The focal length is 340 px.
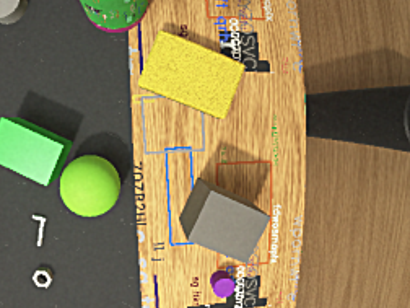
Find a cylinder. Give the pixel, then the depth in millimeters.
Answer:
(222, 284), 344 millimeters

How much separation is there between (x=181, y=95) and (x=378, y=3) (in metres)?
0.431

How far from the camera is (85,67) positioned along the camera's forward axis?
1.035 ft

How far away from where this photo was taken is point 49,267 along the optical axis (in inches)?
12.83

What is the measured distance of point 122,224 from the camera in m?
0.337

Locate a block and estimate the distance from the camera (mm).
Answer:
(30,148), 269 mm

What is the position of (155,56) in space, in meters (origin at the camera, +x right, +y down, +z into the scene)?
(-0.043, -0.091, 0.304)

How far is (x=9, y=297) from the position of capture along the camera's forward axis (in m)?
0.319

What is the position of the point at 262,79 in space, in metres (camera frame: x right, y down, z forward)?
(0.062, -0.079, 0.352)

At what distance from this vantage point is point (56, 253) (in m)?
0.326

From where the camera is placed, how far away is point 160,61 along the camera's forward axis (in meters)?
0.306

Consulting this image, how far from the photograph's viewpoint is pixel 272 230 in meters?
0.371

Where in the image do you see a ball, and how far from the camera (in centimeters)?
[90,186], 27.3 centimeters

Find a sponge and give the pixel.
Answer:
(190, 74)

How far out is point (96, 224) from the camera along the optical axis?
0.332 m

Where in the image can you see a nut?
(40, 280)
